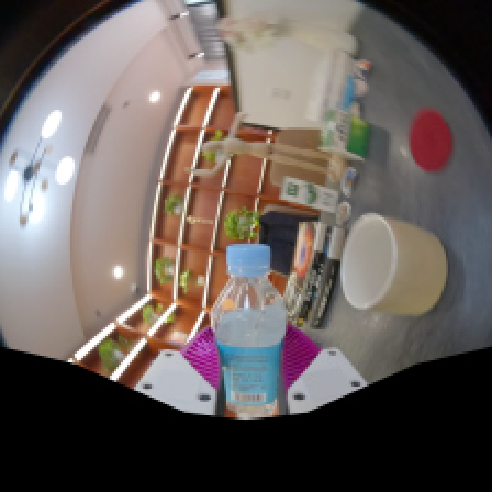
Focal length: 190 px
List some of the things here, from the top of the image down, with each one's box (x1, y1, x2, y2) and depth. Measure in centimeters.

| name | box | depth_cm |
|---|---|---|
| green and white box | [318, 110, 369, 160] | 26.5 |
| green and white box | [279, 176, 338, 213] | 39.4 |
| green potted plant | [165, 193, 182, 215] | 230.1 |
| green potted plant | [224, 206, 259, 239] | 226.3 |
| green potted plant | [154, 257, 174, 286] | 241.5 |
| green potted plant | [180, 270, 204, 294] | 250.0 |
| green potted plant | [143, 303, 165, 327] | 211.2 |
| green potted plant | [99, 338, 125, 373] | 118.0 |

